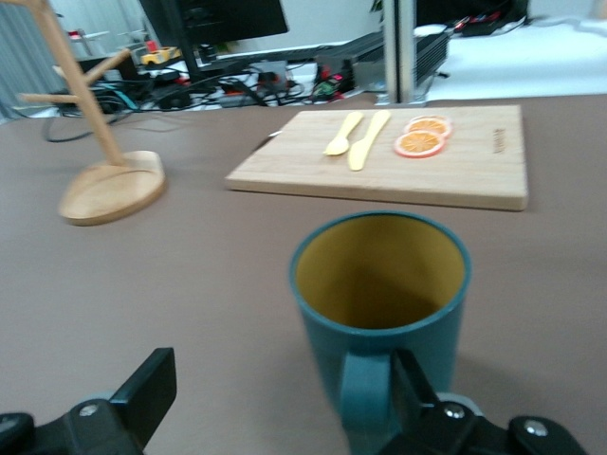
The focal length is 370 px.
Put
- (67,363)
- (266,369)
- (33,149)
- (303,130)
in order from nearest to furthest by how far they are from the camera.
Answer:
(266,369) < (67,363) < (303,130) < (33,149)

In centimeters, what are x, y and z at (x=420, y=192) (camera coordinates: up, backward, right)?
(3.8, -36.5, 11.3)

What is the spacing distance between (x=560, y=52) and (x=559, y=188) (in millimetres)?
554

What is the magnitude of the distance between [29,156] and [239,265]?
675mm

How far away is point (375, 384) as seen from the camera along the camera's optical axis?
0.453 feet

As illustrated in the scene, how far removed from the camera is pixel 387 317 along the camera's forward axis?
21.9 centimetres

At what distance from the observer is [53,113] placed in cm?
108.0

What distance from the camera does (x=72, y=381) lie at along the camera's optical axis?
26.3cm

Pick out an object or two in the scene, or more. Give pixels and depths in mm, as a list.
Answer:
- cup [417,346]: 148 mm

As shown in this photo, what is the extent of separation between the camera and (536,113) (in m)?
0.502

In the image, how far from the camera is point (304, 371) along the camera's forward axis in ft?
0.785

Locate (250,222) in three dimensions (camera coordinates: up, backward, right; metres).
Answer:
(0.010, -0.397, -0.060)

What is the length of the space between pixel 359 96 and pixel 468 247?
434mm

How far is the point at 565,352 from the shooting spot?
0.219m

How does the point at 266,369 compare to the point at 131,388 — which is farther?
the point at 266,369

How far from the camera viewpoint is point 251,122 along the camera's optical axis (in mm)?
672

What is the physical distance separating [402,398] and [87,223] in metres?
0.449
